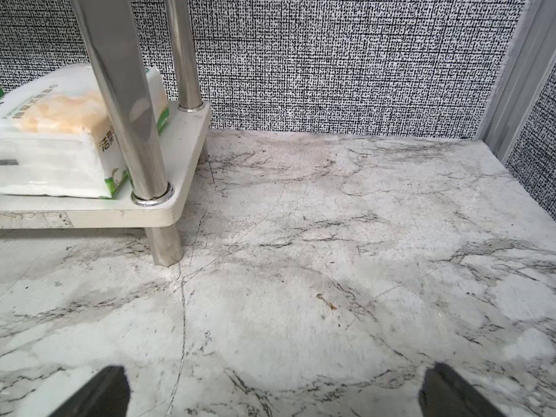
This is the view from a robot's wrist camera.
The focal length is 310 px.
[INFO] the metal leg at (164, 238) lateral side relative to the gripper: Left.
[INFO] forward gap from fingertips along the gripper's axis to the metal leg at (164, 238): 6 inches.
